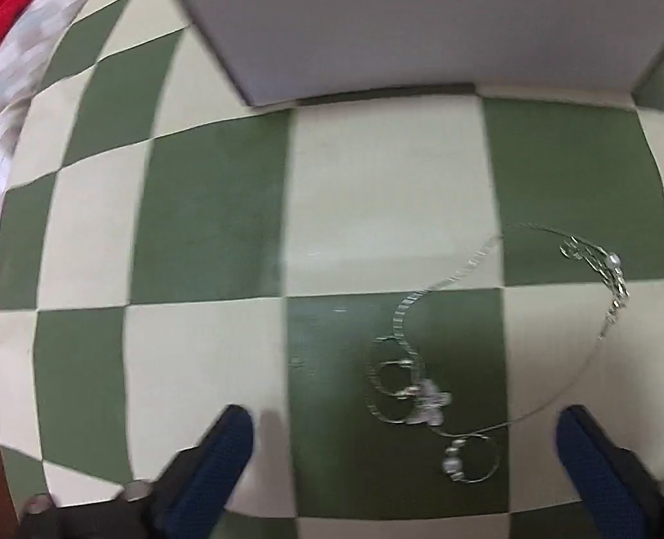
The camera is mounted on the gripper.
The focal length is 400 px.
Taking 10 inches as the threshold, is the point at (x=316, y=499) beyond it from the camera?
no
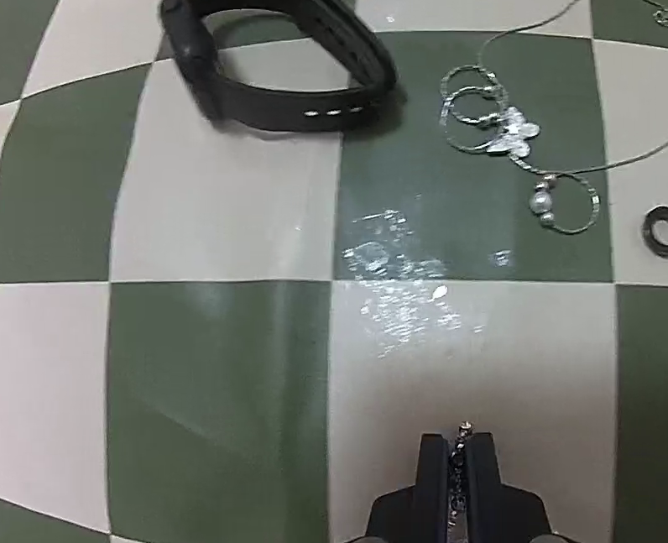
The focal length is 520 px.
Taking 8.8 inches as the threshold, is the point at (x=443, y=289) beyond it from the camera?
no
